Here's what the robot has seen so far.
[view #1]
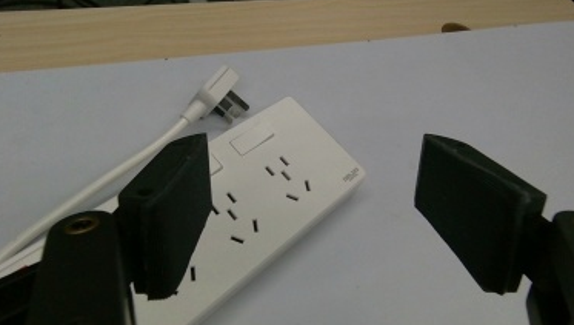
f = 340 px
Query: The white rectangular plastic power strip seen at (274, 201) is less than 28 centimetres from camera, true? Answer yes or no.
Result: Yes
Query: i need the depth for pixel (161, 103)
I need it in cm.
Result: Around 26.5 centimetres
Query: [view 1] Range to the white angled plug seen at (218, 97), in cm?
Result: Around 23.7 centimetres
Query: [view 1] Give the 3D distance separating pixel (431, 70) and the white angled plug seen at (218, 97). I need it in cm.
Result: Around 22.2 centimetres
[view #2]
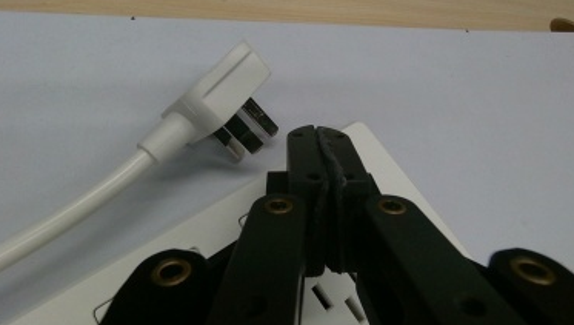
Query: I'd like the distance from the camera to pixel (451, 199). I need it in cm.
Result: Around 15.6 centimetres
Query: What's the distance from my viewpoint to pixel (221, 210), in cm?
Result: Around 10.4 centimetres
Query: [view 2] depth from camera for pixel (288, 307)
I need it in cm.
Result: Around 5.0 centimetres
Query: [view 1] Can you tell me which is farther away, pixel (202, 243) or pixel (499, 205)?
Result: Pixel (202, 243)
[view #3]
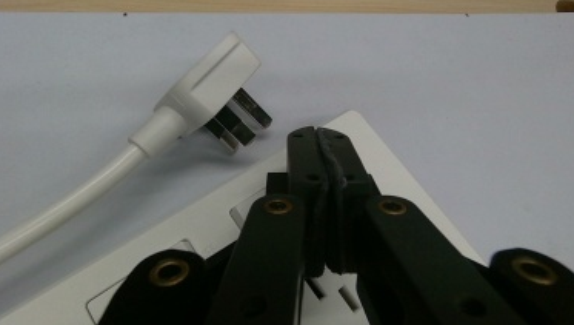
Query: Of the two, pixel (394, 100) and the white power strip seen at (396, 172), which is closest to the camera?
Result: The white power strip seen at (396, 172)
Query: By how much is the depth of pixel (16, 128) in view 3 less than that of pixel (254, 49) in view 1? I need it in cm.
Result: 21.3 centimetres
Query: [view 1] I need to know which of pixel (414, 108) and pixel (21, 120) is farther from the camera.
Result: Pixel (414, 108)
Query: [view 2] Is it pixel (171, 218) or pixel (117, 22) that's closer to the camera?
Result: Pixel (171, 218)
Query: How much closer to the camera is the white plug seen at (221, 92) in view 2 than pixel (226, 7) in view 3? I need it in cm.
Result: 8.9 centimetres
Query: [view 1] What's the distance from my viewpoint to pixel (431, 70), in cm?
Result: Around 33.2 centimetres
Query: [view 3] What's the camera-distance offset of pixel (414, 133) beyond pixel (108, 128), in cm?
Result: Around 2.8 centimetres
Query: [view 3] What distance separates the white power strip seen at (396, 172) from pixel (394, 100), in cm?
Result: Around 6.0 centimetres
